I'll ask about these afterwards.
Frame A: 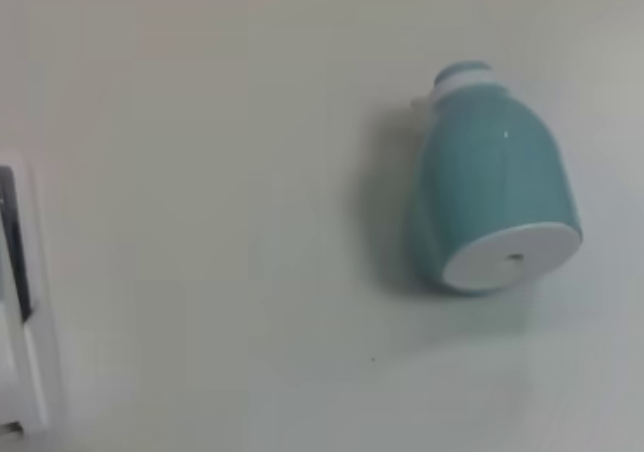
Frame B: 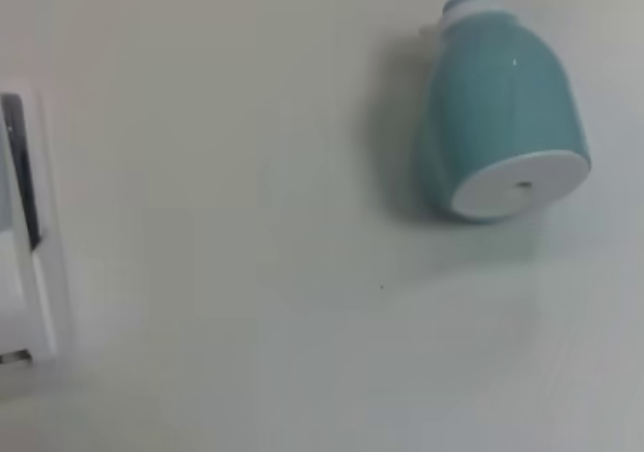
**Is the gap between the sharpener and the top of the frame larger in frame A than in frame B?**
yes

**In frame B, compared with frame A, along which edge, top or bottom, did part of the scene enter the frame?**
bottom

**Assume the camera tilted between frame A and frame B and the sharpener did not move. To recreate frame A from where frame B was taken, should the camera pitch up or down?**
up

